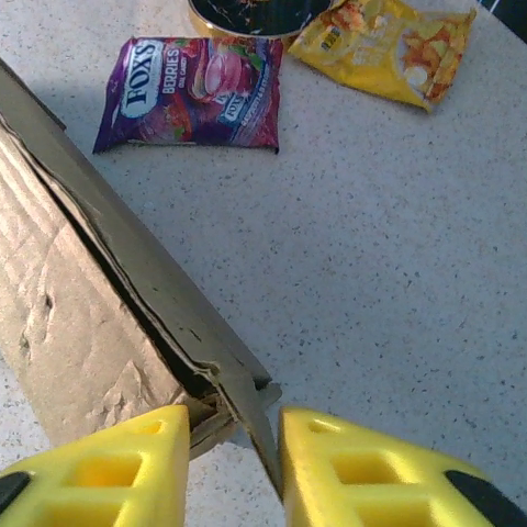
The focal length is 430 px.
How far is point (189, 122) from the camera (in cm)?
36.2
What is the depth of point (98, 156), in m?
0.379
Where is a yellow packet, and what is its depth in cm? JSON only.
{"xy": [382, 48], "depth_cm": 40.1}
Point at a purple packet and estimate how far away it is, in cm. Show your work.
Position in the image: (175, 90)
Opposite edges: (107, 95), (279, 95)
Span in the image = 279 - 107 = 172 px
Actual span: about 16.0 cm
Distance from the camera = focal length * actual span / span in the image = 430 * 16.0 / 172 = 40.0 cm
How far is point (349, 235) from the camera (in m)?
0.342
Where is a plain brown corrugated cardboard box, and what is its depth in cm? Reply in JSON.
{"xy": [7, 230], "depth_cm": 16.6}
